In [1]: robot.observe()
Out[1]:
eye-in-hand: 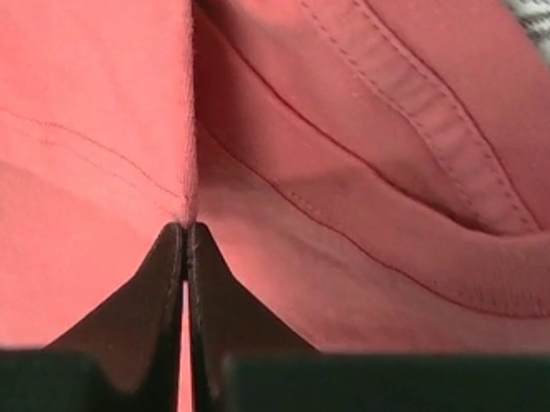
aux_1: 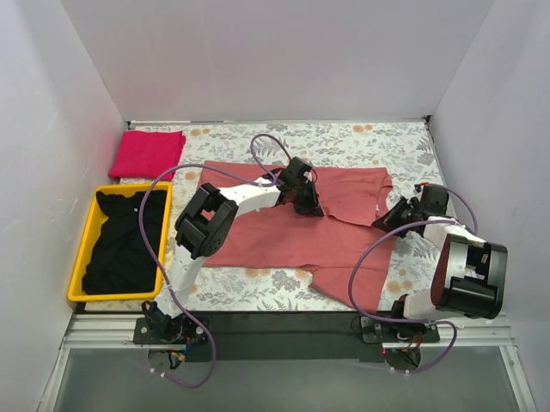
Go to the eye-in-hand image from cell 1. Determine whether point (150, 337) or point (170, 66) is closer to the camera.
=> Point (150, 337)
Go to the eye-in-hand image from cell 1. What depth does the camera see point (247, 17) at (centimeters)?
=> 14.1 centimetres
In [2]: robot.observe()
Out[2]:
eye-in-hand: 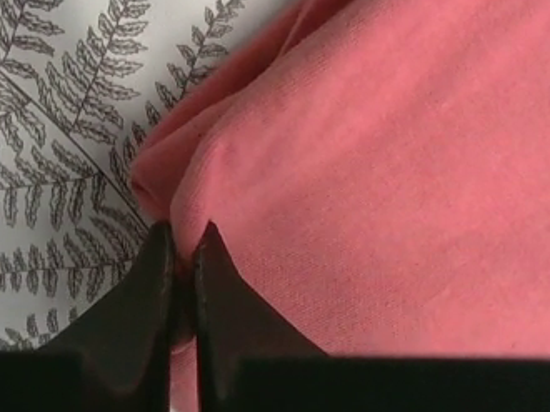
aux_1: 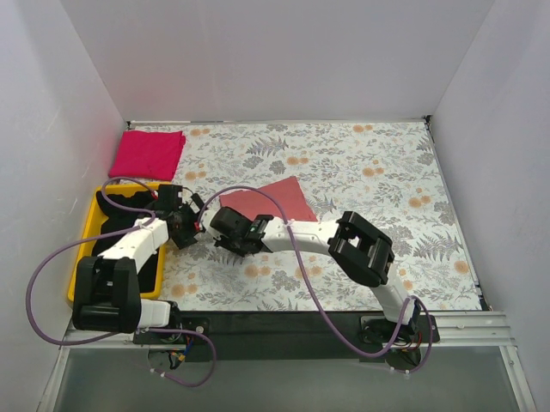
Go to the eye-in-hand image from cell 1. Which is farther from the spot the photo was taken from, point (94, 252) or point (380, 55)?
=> Point (94, 252)
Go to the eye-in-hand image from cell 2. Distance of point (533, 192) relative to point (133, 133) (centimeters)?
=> 9.9 centimetres
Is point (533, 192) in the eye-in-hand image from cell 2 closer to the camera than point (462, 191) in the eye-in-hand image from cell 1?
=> No
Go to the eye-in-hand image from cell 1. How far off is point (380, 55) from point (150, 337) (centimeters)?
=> 7.4 centimetres
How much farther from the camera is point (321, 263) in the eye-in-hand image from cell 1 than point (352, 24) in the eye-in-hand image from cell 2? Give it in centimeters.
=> 2.6 centimetres
